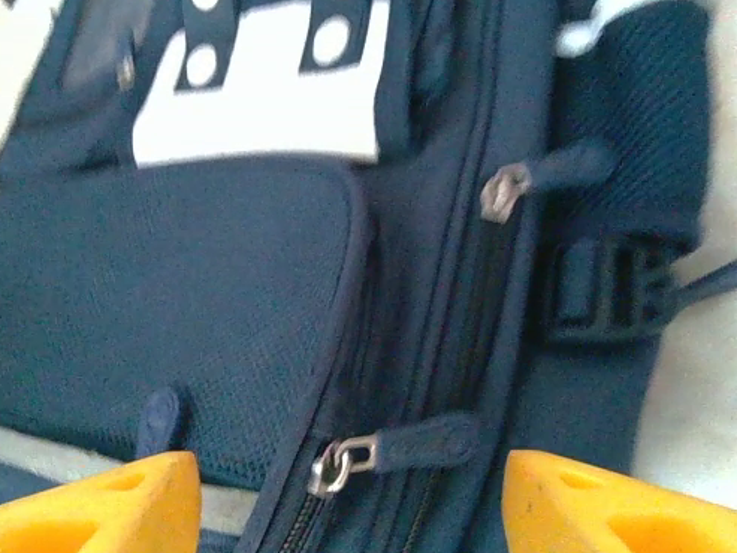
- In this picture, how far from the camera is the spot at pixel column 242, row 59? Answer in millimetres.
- 218 mm
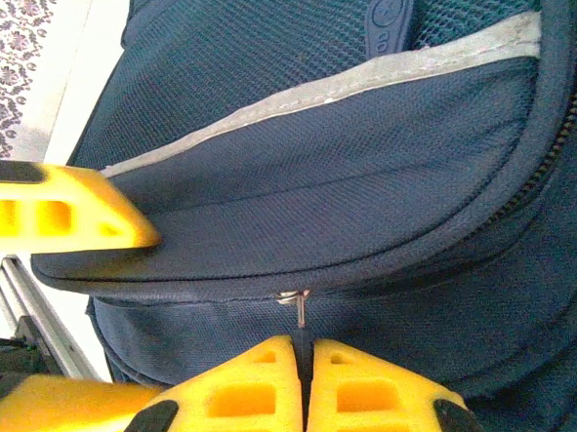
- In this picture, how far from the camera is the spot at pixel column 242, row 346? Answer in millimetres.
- 119 mm
